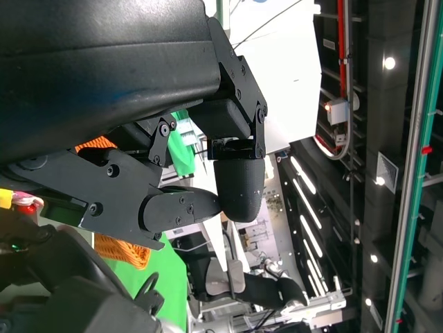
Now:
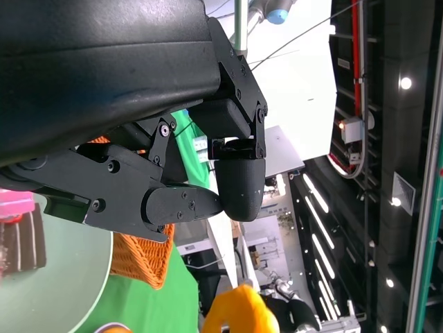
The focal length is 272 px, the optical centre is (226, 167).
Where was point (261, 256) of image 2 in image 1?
[251, 238]
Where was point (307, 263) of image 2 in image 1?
[296, 243]
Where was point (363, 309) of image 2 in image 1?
[349, 284]
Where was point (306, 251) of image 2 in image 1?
[294, 232]
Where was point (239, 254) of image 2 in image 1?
[228, 236]
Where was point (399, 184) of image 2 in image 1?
[382, 164]
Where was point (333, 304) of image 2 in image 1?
[321, 281]
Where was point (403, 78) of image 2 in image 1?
[387, 58]
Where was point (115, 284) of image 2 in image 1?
hidden
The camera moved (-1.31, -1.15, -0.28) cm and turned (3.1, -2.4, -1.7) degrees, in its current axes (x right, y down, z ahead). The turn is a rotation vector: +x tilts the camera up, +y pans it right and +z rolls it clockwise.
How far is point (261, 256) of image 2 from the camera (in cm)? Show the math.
Same point in image 1: (251, 238)
Lens distortion: small
Corrected for the turn = (251, 238) rotated by (-3.1, 2.4, 1.7) degrees = (261, 255)
Shift in y = 255 - 256 = -1 px, too small to triangulate
Depth ≈ 572.1 cm
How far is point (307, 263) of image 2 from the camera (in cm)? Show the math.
Same point in image 1: (296, 243)
Lens distortion: small
Corrected for the turn = (296, 243) rotated by (-3.1, 2.4, 1.7) degrees = (307, 262)
Shift in y = 262 - 263 = -1 px, too small to triangulate
Depth ≈ 598.8 cm
